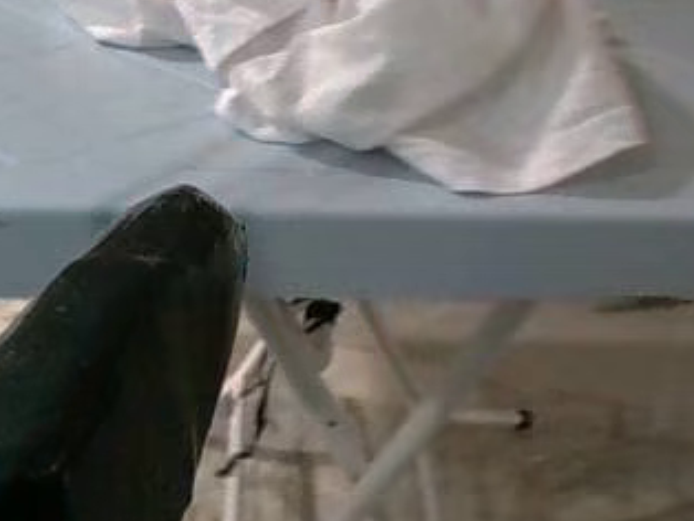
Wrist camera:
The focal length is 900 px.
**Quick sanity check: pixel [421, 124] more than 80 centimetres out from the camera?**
no

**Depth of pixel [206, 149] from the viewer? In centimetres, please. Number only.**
37.7

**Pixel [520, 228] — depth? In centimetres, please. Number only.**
34.0

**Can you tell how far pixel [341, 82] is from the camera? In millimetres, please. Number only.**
339

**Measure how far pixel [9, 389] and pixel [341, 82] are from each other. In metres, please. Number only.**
0.284

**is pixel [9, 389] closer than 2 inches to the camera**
no

